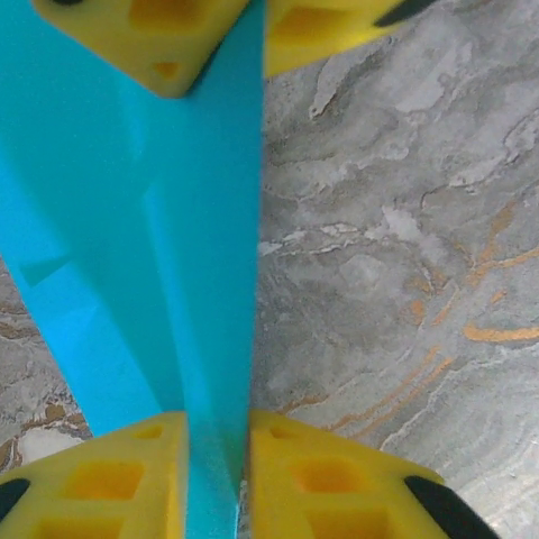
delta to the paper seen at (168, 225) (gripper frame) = 11 millimeters left, then 37 millimeters up, then 29 millimeters forward
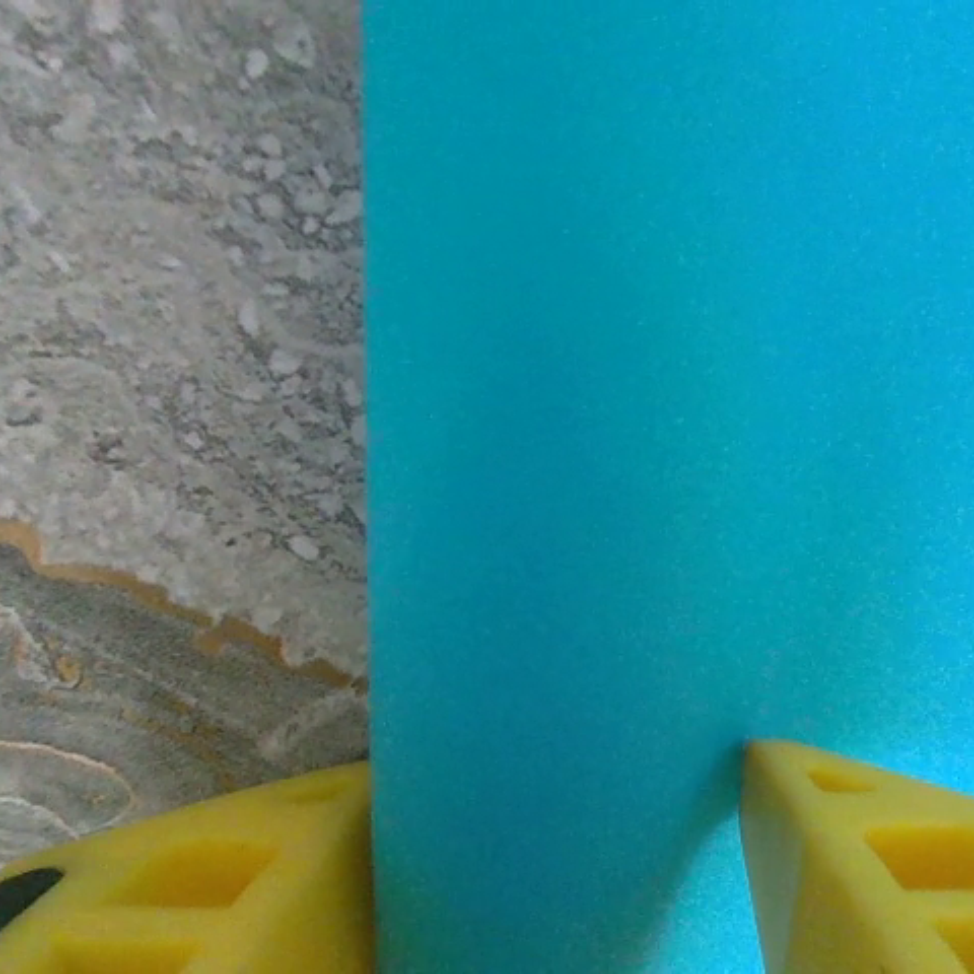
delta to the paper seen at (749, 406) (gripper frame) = 16 millimeters right, then 47 millimeters up, then 1 millimeter forward
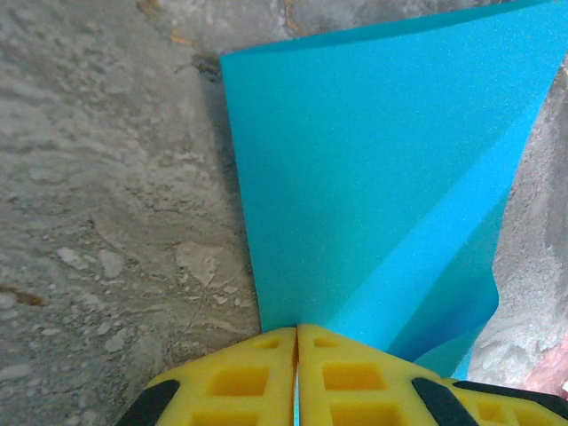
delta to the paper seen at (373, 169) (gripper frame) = 19 millimeters right, then 46 millimeters up, then 10 millimeters forward
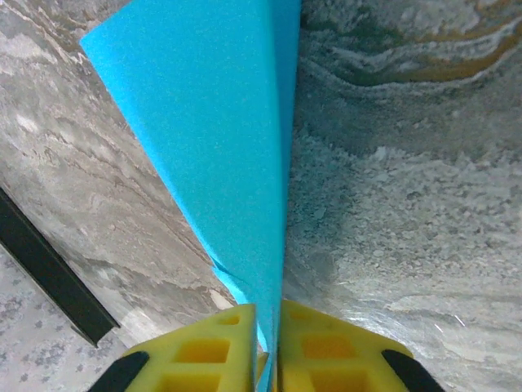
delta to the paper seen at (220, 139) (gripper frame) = 14 millimeters left, then 46 millimeters up, then 26 millimeters forward
